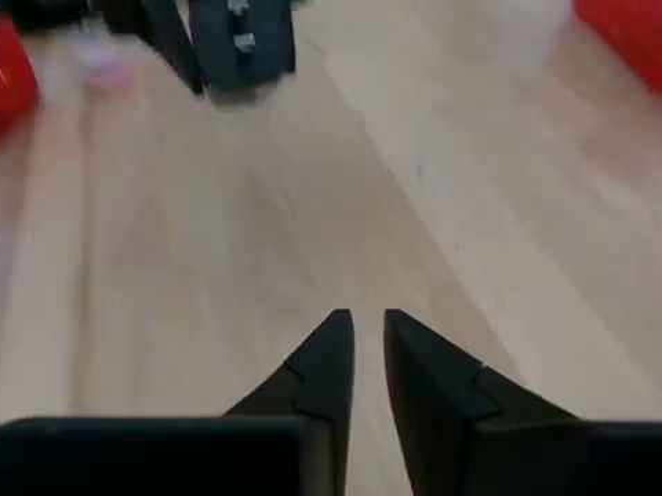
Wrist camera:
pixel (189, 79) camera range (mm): 168
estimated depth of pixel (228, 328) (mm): 221
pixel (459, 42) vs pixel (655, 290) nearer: pixel (655, 290)
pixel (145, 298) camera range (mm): 238
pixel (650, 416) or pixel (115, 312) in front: pixel (650, 416)
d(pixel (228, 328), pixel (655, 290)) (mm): 202
